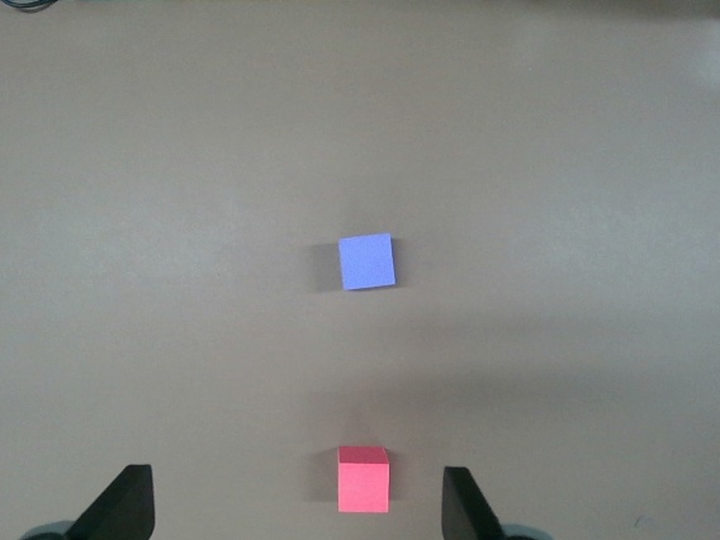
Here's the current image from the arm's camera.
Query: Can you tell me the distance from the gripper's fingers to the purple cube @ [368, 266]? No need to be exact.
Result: ~17 in
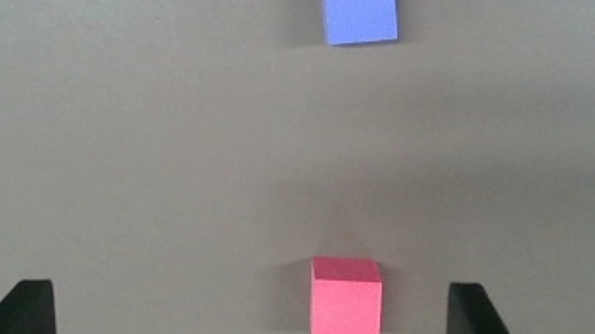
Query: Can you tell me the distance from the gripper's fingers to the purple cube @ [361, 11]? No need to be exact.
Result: ~17 in
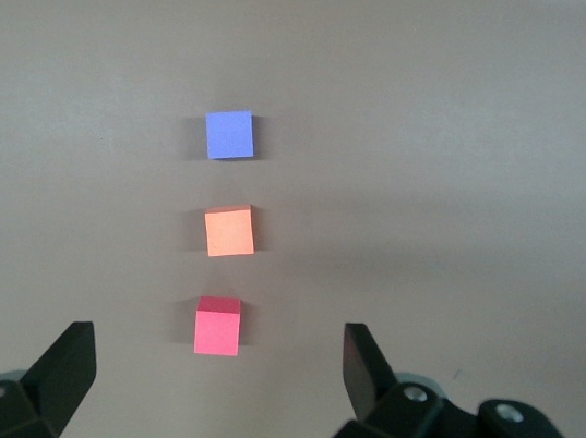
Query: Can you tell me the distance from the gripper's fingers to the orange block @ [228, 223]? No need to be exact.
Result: ~16 in
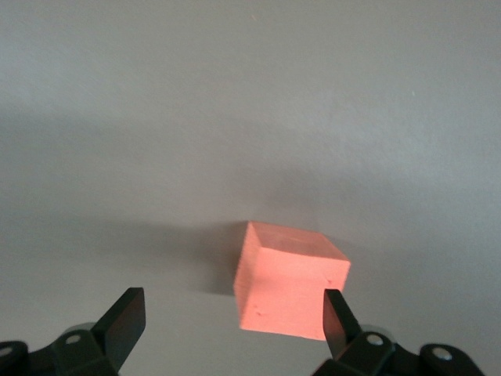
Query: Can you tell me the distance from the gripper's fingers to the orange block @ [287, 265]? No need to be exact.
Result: ~2 in
